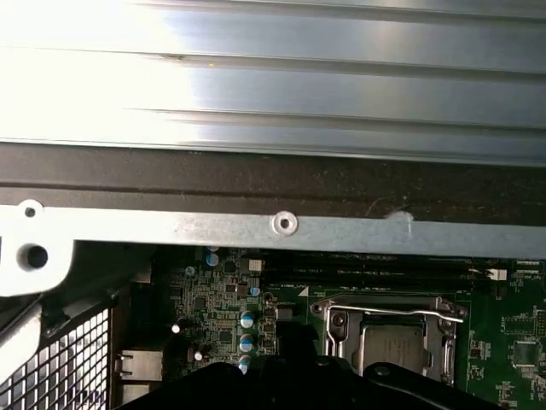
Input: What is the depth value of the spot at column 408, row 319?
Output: 21.4 cm
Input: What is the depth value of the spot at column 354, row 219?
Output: 6.8 cm
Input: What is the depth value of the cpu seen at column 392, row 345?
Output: 21.0 cm
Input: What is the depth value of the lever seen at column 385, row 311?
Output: 21.4 cm
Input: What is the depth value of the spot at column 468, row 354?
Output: 21.9 cm
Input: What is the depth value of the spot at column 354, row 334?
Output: 21.2 cm
